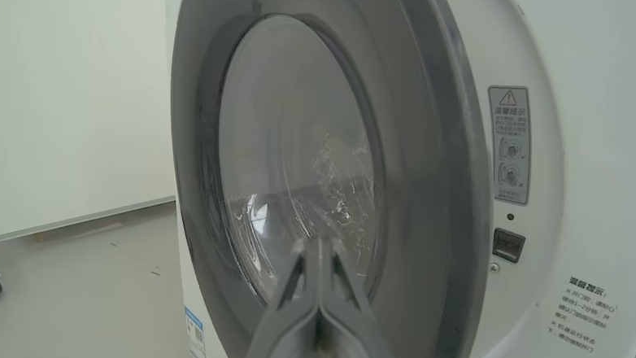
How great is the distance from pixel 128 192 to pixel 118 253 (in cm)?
27.3

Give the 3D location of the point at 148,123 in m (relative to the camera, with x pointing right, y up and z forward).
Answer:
(-0.619, 0.201, 1.474)

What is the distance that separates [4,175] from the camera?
1.211 meters

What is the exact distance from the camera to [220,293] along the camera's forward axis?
525 millimetres

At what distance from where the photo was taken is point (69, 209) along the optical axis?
1353 mm

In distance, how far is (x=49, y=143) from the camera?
1.278 m

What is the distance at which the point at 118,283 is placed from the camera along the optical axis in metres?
1.102

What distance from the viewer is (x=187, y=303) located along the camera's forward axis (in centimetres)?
76.5

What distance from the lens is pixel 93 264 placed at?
121.0cm

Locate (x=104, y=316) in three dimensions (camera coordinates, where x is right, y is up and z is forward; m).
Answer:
(-0.546, -0.345, 0.950)

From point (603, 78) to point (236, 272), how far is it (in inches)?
16.84

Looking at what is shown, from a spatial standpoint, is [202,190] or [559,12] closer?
[559,12]

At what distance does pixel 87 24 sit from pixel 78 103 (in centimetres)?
24.5

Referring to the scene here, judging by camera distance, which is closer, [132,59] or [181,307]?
[181,307]

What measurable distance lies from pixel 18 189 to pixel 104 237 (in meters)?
0.309

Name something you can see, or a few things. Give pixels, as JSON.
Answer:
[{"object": "warning sticker", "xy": [508, 133]}]

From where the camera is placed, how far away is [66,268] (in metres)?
1.186

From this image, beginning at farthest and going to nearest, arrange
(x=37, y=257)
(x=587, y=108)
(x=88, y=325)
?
1. (x=37, y=257)
2. (x=88, y=325)
3. (x=587, y=108)
